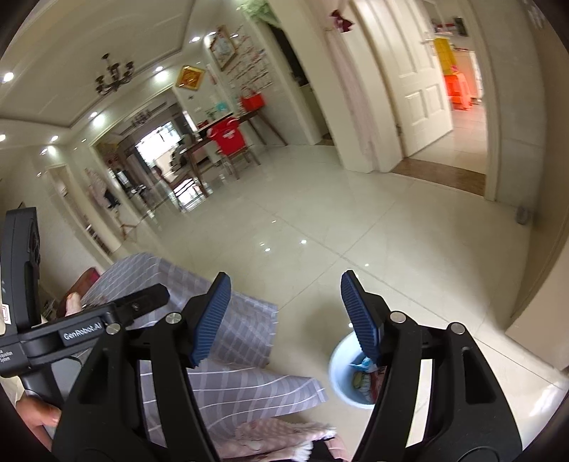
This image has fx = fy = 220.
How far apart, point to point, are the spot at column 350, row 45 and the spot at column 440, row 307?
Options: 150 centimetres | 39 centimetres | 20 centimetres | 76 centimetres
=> 150 centimetres
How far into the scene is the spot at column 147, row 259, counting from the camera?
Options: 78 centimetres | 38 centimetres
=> 38 centimetres
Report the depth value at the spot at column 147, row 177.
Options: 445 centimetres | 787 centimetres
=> 445 centimetres
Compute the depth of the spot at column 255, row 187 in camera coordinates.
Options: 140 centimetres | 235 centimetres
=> 235 centimetres
